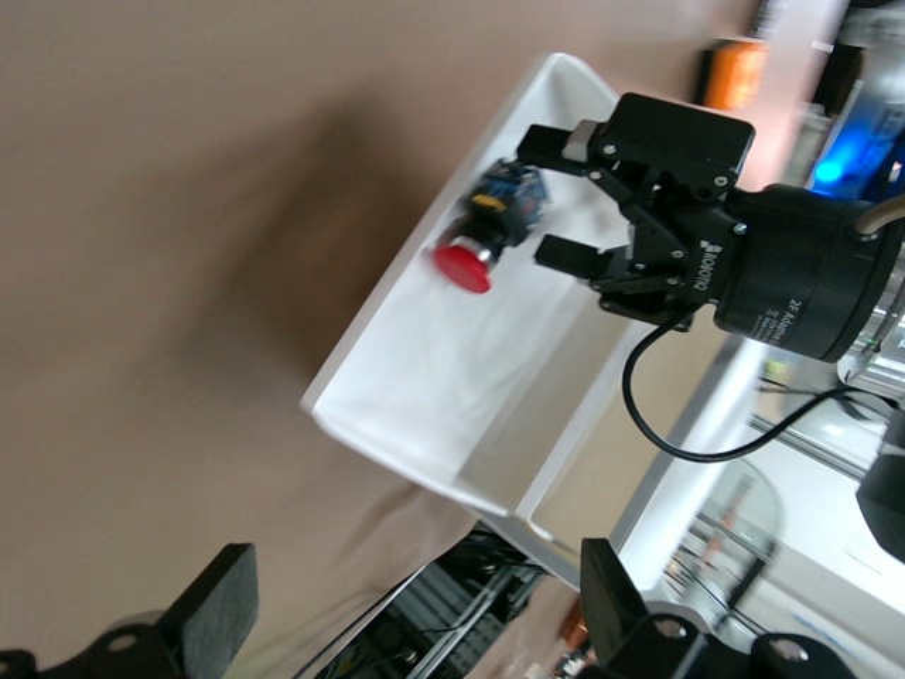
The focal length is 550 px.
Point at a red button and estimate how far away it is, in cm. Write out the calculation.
Location: (457, 262)
Opposite edges: (441, 248), (487, 289)
Apparent size = √((487 - 441)² + (289 - 248)²) = 62 px
Real size ≈ 3.6 cm
Distance = focal length × real size / apparent size = 550 × 3.6 / 62 = 31.9 cm
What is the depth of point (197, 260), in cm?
36.8
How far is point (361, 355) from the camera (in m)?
0.303
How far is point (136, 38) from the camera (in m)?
0.290
